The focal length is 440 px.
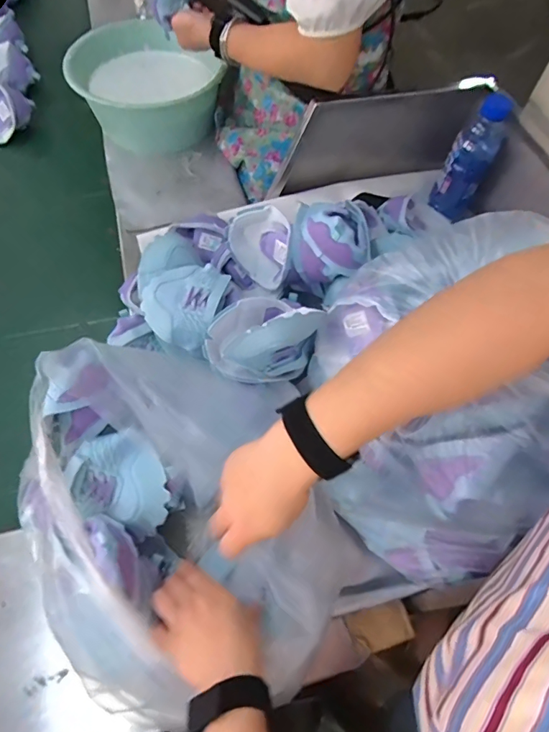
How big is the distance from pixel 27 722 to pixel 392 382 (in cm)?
52.3

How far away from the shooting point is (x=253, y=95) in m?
0.843

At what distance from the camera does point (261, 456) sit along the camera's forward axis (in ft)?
1.148

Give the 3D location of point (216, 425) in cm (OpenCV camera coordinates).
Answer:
(-6.1, 6.2, 45.8)

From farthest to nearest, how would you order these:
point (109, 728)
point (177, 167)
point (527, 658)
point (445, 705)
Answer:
1. point (177, 167)
2. point (109, 728)
3. point (445, 705)
4. point (527, 658)

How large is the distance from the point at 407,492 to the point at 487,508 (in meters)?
0.070

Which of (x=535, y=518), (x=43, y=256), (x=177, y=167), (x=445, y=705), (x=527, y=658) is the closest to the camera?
(x=527, y=658)

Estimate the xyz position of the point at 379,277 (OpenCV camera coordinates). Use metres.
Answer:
(0.112, -0.094, 0.466)

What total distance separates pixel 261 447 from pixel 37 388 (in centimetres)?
28.0

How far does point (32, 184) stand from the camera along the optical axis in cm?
88.1

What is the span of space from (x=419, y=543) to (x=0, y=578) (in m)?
0.490

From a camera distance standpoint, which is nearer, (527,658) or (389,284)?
(527,658)

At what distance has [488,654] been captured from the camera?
238 mm

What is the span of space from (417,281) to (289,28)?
0.448 metres

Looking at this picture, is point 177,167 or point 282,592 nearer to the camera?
point 282,592

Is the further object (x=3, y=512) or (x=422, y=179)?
(x=422, y=179)

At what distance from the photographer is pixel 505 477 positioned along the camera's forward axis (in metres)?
0.351

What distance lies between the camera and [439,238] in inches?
17.76

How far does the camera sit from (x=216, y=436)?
0.441 metres

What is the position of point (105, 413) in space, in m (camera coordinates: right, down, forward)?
(-0.187, 0.052, 0.482)

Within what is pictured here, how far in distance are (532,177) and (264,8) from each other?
51.7cm

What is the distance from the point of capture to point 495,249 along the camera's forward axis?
16.34 inches

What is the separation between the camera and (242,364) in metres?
0.562
